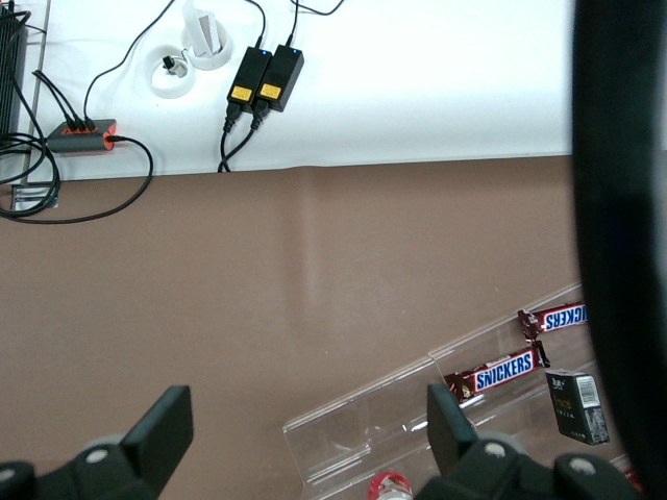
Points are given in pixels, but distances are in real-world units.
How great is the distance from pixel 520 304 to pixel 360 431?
28.5 cm

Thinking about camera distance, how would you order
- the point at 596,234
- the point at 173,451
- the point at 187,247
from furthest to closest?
the point at 187,247
the point at 596,234
the point at 173,451

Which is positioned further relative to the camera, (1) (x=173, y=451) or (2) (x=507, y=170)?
(2) (x=507, y=170)

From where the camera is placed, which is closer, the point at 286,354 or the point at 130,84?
the point at 286,354

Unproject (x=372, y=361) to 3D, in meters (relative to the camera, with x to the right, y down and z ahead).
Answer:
(0.045, 0.159, 0.571)

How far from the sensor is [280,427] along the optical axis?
0.55 m

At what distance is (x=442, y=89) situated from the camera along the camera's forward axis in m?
0.67

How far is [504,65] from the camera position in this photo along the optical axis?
68.7 cm

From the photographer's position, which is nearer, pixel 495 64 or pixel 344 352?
pixel 344 352

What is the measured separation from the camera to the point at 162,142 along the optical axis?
65.4 centimetres

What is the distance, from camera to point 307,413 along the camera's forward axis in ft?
1.83

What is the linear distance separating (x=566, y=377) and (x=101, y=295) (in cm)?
60.8

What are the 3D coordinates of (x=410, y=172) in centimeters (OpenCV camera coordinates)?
(11.4, -12.1, 67.2)

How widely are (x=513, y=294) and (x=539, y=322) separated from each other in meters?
0.06

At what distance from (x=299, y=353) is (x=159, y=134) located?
1.327 ft

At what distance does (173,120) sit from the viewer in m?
0.66

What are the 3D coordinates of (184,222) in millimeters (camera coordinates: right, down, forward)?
(-236, -37, 631)

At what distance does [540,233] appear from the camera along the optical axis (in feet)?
2.04

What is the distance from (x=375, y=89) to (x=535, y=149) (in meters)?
0.28

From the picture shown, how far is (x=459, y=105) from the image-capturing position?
0.67 metres

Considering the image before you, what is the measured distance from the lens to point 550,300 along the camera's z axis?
0.59 metres

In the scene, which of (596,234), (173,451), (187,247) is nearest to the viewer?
(173,451)

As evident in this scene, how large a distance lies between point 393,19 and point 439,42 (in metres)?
0.09
